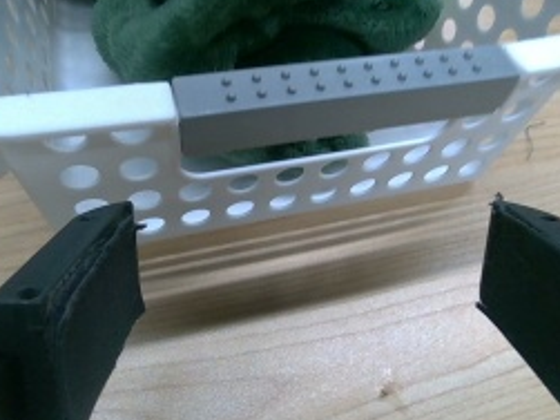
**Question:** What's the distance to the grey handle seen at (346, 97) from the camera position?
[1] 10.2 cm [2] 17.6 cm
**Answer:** [1] 10.2 cm

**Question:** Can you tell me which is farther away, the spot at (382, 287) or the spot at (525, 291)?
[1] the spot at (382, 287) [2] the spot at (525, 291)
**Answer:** [1] the spot at (382, 287)

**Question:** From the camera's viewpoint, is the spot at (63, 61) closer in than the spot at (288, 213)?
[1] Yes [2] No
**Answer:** [2] No

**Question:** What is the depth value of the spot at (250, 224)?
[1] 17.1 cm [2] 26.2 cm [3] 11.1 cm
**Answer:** [1] 17.1 cm

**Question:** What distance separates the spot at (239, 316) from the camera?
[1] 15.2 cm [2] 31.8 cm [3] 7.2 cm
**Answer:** [1] 15.2 cm

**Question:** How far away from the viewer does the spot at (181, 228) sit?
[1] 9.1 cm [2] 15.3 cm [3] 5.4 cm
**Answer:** [2] 15.3 cm

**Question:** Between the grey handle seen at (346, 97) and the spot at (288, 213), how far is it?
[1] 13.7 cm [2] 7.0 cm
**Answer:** [2] 7.0 cm

